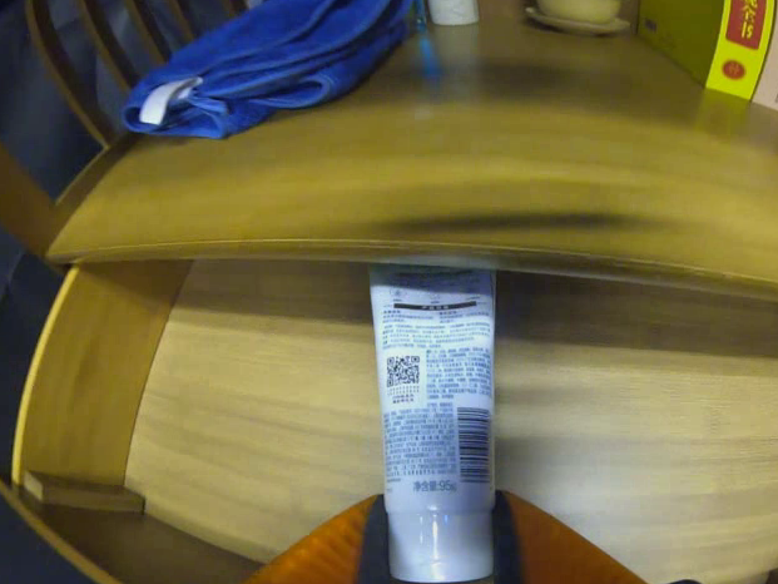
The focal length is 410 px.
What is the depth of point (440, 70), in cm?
20.3
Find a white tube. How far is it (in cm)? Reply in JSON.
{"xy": [432, 400], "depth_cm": 13.5}
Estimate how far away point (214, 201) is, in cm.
16.5
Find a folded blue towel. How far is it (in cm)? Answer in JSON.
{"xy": [273, 55], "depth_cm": 15.3}
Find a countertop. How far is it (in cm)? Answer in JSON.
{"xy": [505, 187], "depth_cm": 14.4}
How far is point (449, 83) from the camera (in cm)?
19.2
